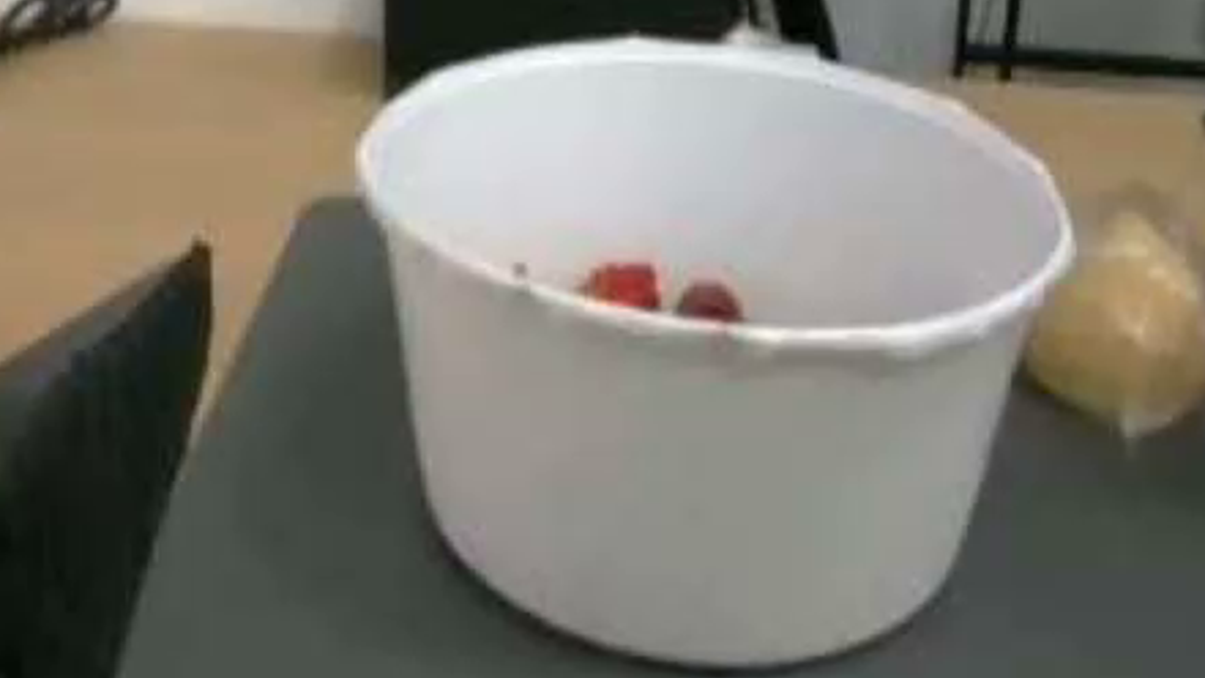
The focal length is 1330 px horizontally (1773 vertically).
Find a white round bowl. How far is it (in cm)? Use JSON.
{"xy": [703, 496], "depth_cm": 37.1}
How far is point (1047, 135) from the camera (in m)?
0.829
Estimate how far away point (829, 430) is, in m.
0.364
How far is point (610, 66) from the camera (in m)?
0.541
